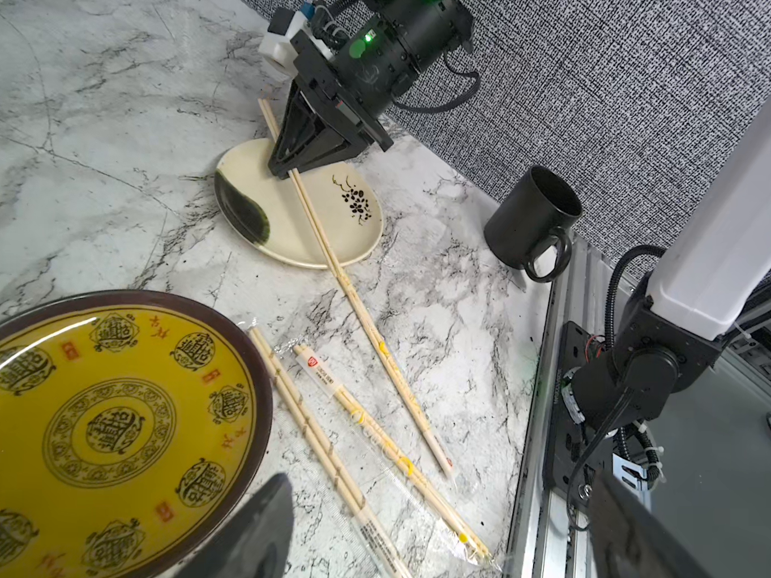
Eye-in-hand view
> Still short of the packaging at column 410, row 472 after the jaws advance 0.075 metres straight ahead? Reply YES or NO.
YES.
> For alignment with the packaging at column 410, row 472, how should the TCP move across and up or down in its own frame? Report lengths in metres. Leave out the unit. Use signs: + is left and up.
[+0.017, -0.147]
